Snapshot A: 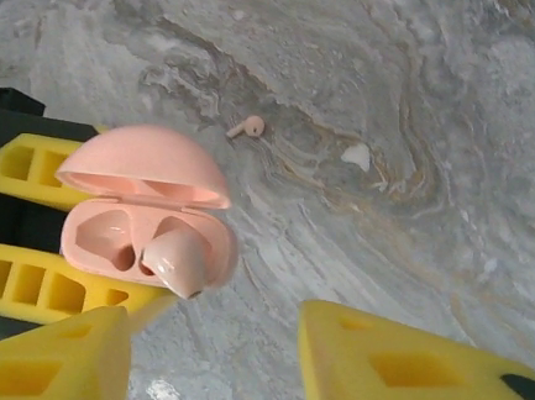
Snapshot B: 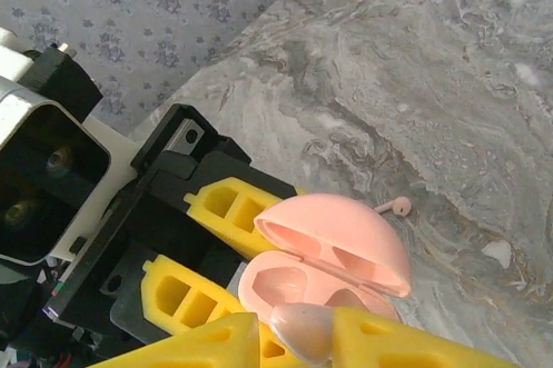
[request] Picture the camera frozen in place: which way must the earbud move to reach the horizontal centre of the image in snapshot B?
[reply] left
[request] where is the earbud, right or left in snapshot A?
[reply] left
